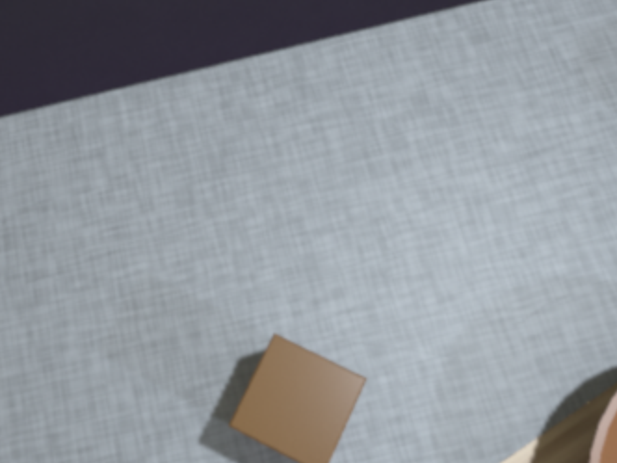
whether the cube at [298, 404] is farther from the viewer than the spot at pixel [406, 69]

no

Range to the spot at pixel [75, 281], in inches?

about 10.7 in

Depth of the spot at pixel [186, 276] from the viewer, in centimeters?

about 27.5 cm

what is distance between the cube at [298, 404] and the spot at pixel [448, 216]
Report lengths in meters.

about 0.113 m

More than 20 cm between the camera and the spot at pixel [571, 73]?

yes

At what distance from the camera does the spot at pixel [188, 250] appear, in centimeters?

about 27.9 cm

